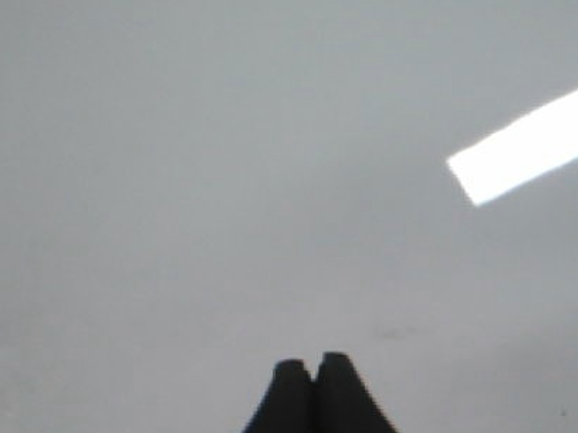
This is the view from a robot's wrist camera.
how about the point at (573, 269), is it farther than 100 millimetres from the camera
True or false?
True
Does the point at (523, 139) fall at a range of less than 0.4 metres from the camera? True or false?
True
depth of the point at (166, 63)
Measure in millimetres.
414 millimetres or so.
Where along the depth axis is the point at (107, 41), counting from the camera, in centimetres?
44.7 centimetres or so.
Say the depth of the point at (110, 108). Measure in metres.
Roughly 0.431 metres from the viewpoint.
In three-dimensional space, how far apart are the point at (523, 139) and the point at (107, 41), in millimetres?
About 278 millimetres apart.
